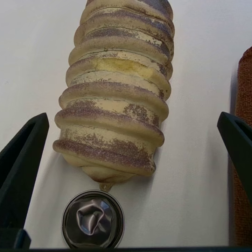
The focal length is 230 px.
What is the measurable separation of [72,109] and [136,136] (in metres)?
0.04

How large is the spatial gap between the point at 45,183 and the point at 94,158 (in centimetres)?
5.2

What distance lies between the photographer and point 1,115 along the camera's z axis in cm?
16.7

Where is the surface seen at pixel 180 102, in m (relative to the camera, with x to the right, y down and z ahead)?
(0.041, -0.018, 0.173)

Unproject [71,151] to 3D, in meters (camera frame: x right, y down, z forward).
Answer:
(-0.029, 0.013, 0.118)

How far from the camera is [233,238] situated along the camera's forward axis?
0.13 m

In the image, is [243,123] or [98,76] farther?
[98,76]

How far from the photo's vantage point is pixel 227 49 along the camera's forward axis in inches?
7.71

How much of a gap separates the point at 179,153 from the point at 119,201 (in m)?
0.05

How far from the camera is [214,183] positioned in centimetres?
14.7

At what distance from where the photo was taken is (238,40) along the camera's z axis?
0.20m

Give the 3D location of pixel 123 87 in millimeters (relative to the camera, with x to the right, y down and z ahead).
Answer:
(-2, -21, 120)

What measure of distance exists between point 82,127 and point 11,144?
0.04m

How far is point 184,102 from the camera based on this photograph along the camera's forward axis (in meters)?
0.17

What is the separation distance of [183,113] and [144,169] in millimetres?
67

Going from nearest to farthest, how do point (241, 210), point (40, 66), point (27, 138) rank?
point (27, 138), point (241, 210), point (40, 66)

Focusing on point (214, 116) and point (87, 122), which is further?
point (214, 116)

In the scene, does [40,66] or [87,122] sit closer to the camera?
[87,122]

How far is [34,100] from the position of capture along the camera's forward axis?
173 millimetres

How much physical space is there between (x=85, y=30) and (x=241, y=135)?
0.375ft

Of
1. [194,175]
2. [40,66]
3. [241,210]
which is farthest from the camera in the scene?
[40,66]

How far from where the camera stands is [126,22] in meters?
0.14

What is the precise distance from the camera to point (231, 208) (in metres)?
0.14
